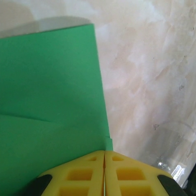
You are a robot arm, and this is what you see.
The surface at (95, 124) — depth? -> Approximately 8.2 cm.
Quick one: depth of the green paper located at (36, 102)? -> Approximately 5.9 cm.
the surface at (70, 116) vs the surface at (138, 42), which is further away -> The surface at (138, 42).
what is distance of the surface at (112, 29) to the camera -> Approximately 7.6 cm.
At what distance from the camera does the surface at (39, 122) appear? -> Approximately 6.2 cm.
